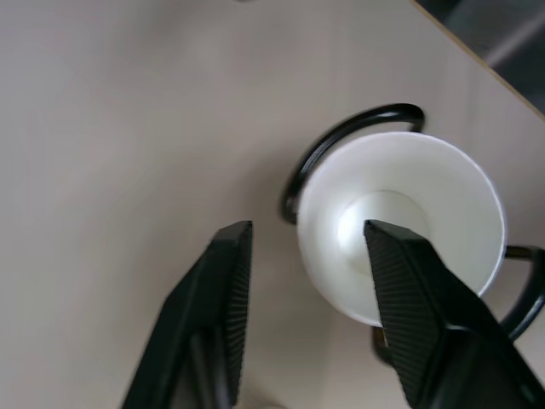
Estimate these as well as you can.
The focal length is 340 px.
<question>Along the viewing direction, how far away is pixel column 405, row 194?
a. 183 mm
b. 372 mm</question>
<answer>a</answer>
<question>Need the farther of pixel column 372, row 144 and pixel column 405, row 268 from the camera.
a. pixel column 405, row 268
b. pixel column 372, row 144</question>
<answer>b</answer>
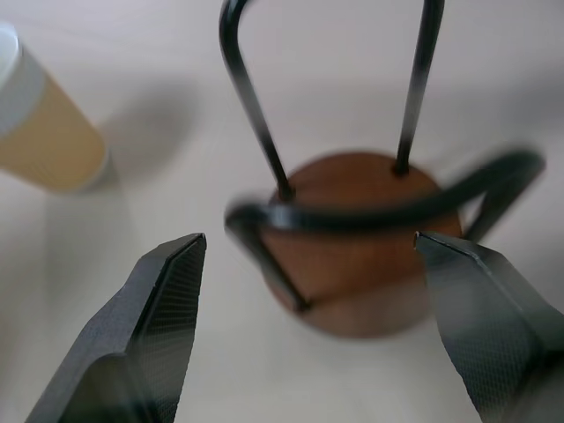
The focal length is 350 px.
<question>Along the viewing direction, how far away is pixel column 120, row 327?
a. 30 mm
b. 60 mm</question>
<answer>b</answer>
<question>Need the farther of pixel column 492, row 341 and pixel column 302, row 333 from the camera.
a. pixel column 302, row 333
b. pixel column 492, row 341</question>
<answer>a</answer>
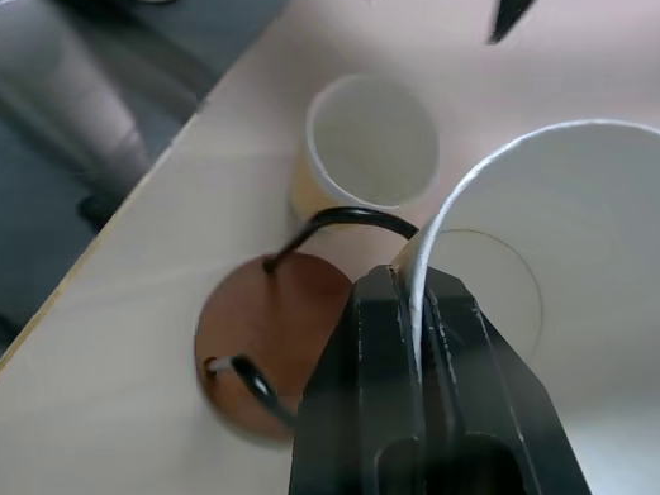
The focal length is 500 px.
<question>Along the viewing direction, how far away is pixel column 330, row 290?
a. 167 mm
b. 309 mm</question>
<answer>b</answer>
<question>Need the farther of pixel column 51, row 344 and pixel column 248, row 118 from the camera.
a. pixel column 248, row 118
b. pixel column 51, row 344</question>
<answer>a</answer>
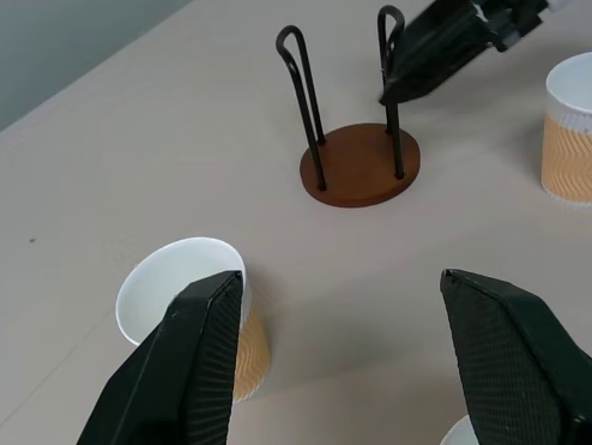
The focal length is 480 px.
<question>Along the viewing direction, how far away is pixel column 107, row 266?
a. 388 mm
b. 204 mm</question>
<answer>a</answer>
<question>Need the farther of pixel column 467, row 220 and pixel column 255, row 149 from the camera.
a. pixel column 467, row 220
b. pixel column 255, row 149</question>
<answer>b</answer>
